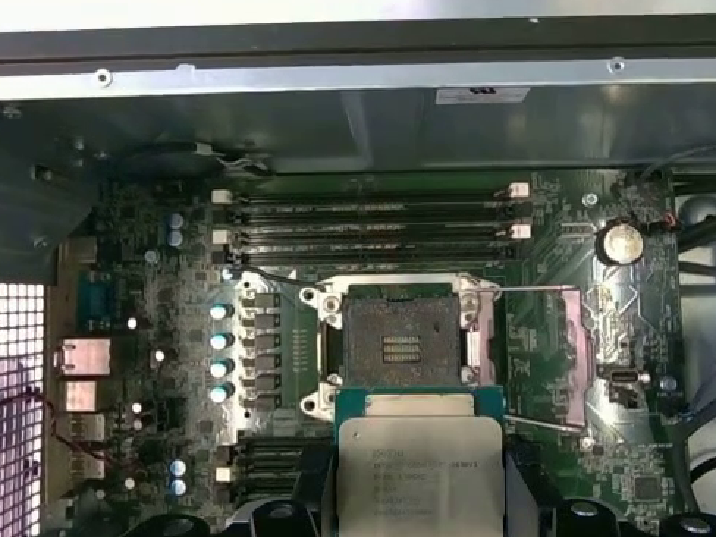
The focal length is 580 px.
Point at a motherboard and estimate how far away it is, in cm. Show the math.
Location: (247, 300)
Opposite edges: (65, 348), (680, 350)
Apparent size = sqrt((680 - 65)^2 + (350 - 348)^2) = 615 px
Actual size: about 29.8 cm
Depth = focal length * actual size / apparent size = 580 * 29.8 / 615 = 28.1 cm
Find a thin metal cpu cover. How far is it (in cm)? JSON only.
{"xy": [420, 479], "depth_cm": 15.1}
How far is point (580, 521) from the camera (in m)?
0.11
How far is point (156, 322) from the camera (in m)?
0.30
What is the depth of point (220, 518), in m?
0.29
